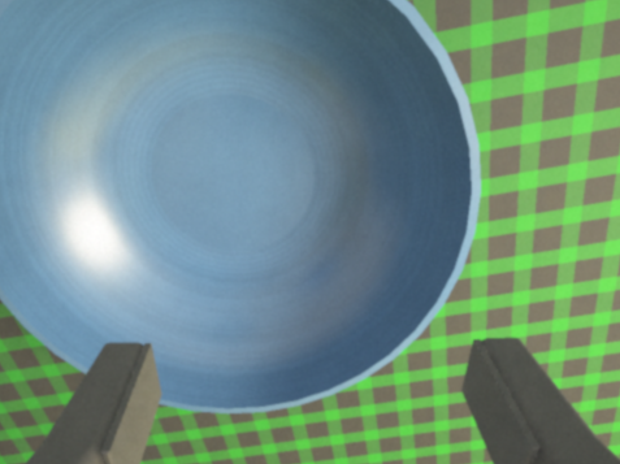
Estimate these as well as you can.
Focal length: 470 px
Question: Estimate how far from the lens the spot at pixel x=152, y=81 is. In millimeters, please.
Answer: 189

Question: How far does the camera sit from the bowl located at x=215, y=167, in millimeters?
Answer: 208

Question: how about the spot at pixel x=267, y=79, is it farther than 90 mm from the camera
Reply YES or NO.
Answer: YES.

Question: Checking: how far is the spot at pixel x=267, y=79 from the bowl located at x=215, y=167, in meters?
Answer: 0.043

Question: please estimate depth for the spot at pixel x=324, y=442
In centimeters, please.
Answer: 29.1

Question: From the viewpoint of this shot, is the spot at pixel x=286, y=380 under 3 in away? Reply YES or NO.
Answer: NO.

